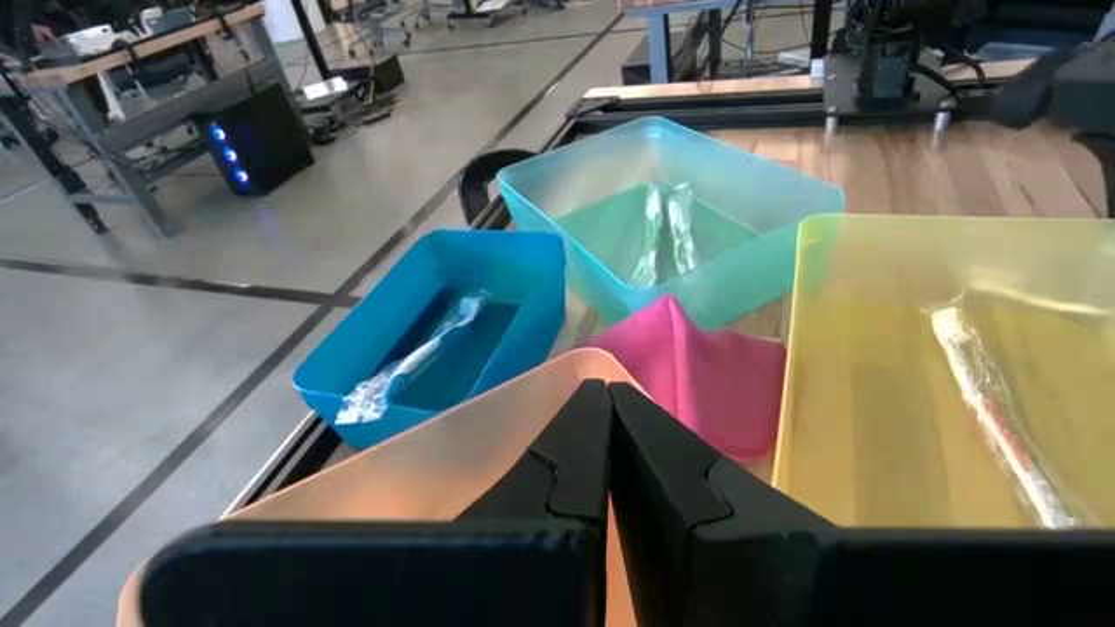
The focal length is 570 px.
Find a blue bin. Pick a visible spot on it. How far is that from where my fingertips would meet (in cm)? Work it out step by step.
Where the fingertips would meet: pixel (613, 417), depth ≈ 11.0 cm
Blue bin: pixel (506, 262), depth ≈ 52.2 cm
Forward = object depth − fingertip depth = 52.2 − 11.0 = 41.2 cm
Right of the fingertips ≈ -6.1 cm
Down from the fingertips ≈ -7.1 cm
Distance = √(forward² + right² + down²) = √(41.2² + (-6.1)² + (-7.1)²) = 42.2 cm
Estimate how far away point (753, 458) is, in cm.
32.9
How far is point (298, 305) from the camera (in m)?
2.197
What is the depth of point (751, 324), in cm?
46.6
